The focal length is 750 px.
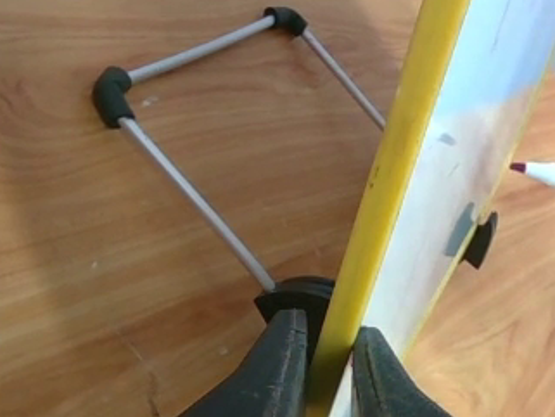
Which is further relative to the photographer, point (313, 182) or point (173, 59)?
point (313, 182)

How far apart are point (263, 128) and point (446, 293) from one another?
136 millimetres

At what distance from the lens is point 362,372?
0.11 m

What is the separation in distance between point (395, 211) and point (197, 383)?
0.16 m

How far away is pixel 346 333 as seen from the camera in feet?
0.42

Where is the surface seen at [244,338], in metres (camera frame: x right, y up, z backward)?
(-0.012, -0.049, -0.280)

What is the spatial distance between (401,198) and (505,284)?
35.3 cm

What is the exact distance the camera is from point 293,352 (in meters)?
0.12

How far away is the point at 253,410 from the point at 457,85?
0.06 m

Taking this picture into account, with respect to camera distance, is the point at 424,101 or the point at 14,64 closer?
the point at 424,101

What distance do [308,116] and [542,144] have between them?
0.972 ft

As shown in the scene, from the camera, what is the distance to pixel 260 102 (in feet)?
1.15

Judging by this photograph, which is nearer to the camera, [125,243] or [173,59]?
[125,243]

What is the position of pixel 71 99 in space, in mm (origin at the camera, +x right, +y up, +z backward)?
(-72, 38, -273)

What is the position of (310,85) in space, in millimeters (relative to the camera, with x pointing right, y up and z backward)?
(18, 63, -387)

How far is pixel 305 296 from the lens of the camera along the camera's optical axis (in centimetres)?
28.1

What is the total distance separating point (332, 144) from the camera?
37.8 cm

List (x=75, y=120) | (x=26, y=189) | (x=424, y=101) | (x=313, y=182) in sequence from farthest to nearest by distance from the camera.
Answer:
(x=313, y=182)
(x=75, y=120)
(x=26, y=189)
(x=424, y=101)

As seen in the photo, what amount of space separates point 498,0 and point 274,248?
0.657 ft

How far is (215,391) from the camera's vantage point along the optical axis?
104 millimetres

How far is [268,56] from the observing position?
0.37 metres

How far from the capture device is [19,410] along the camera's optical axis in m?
0.21

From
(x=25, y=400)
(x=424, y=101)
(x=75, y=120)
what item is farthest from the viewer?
(x=75, y=120)
